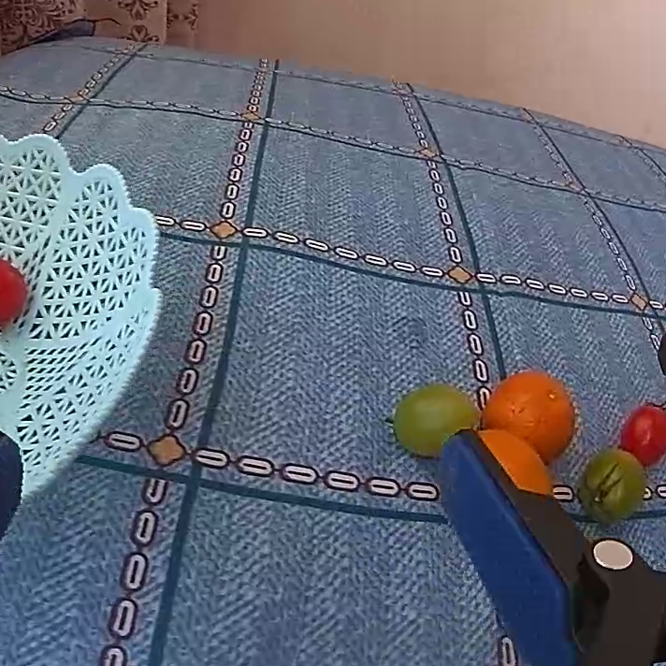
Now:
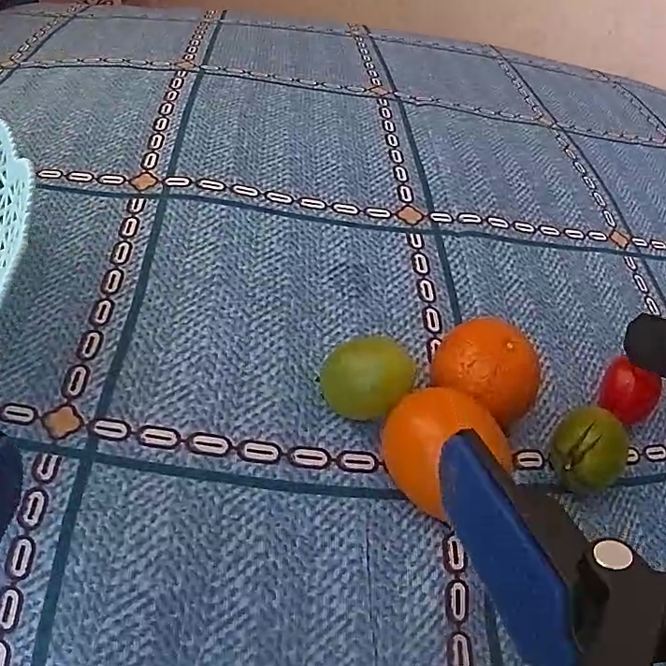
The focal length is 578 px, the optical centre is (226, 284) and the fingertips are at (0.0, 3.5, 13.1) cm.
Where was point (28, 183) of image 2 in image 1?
[151, 234]
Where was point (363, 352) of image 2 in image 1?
[430, 397]
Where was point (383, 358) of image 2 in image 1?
[447, 403]
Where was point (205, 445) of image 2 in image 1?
[296, 474]
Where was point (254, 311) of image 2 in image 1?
[332, 357]
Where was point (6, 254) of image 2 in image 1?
[121, 296]
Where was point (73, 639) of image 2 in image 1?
[186, 643]
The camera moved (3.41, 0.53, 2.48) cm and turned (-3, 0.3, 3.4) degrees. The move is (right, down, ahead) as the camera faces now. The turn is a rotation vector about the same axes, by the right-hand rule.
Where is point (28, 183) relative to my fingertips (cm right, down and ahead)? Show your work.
In image 1: (151, 234)
Lens distortion: too large to triangulate
Estimated depth ~ 17.0 cm
Right of the camera ~ -6.1 cm
Down from the camera ~ -3.1 cm
Offset = (right, down, depth) - fingertips = (-6.1, -3.1, 17.0) - (0.0, 3.5, 13.1) = (-6.1, -6.6, 3.9) cm
Between the fingers? no
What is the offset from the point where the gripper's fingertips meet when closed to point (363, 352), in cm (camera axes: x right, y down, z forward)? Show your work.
In image 1: (430, 397)
Lens distortion: too large to triangulate
Estimated depth ~ 17.4 cm
Right of the camera = (x - centre x) * depth / focal length = (363 - 226) * 17.4 / 578 = 4.1 cm
Down from the camera = (y - centre y) * depth / focal length = (352 - 284) * 17.4 / 578 = 2.0 cm
Offset = (right, down, depth) - fingertips = (4.1, 2.0, 17.4) - (0.0, 3.5, 13.1) = (4.1, -1.5, 4.3) cm
Between the fingers? no
